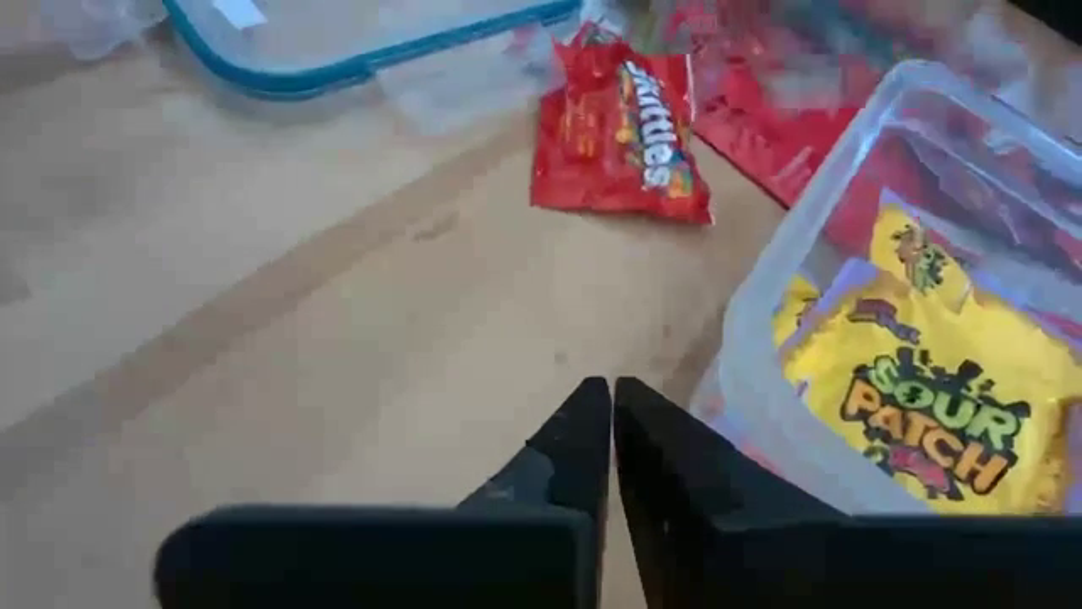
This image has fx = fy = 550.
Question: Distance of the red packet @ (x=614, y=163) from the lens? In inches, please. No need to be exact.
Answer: ~8 in

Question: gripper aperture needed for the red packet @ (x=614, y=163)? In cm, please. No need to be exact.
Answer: ~6 cm

